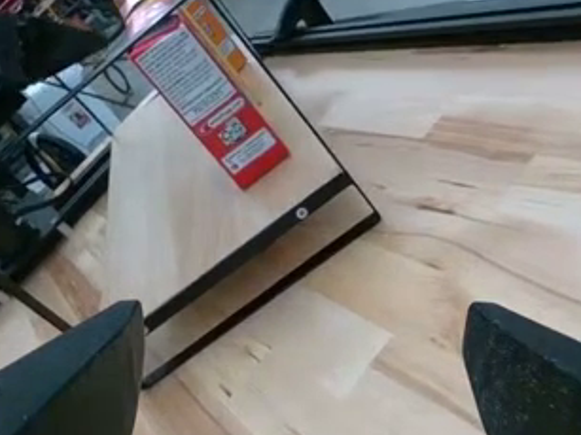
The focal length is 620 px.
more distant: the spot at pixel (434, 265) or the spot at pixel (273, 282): spot at pixel (273, 282)
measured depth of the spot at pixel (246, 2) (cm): 401.6
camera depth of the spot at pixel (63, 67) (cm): 57.6
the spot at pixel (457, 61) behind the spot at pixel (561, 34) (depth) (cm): 6.4
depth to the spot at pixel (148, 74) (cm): 37.7
